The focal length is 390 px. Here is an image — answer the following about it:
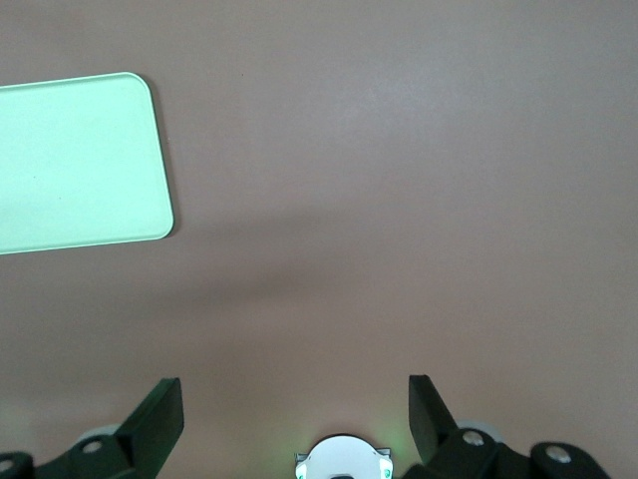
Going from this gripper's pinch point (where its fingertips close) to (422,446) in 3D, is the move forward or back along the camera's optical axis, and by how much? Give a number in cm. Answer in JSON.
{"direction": "back", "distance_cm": 3.5}

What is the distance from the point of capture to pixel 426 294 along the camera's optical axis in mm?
663

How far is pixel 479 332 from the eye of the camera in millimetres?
675

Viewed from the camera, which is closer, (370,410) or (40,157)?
(40,157)

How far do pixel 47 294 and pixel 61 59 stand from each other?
15.81 inches

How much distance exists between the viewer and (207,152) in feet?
2.041

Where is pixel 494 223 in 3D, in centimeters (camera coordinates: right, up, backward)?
(28.5, 3.0, -63.1)

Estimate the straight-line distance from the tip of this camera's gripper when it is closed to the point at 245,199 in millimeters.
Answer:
503

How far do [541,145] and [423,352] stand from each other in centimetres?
39.6

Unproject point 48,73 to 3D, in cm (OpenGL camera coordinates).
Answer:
(-43.1, 26.4, -60.2)

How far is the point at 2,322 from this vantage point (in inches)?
27.75

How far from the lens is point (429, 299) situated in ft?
2.181

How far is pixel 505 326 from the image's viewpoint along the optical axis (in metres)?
0.671

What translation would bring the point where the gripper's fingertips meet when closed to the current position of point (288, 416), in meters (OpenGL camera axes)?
(-0.052, -0.273, -0.565)

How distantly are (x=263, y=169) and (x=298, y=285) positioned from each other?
8.09 inches

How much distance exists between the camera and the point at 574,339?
672 millimetres

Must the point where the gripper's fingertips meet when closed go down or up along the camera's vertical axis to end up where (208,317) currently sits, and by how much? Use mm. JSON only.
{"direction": "down", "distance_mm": 77}

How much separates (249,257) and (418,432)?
1.803 feet

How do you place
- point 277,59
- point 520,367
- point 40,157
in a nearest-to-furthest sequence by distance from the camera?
point 277,59, point 40,157, point 520,367

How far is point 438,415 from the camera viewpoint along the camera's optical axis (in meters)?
0.116

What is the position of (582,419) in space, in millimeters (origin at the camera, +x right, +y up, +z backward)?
(483, -330, -706)

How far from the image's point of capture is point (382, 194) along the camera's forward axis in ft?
2.057

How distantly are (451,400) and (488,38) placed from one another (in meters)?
0.612

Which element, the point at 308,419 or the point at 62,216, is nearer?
the point at 62,216

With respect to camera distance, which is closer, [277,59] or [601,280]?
[277,59]

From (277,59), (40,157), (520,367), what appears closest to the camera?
(277,59)

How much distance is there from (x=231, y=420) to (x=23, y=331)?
42.0cm
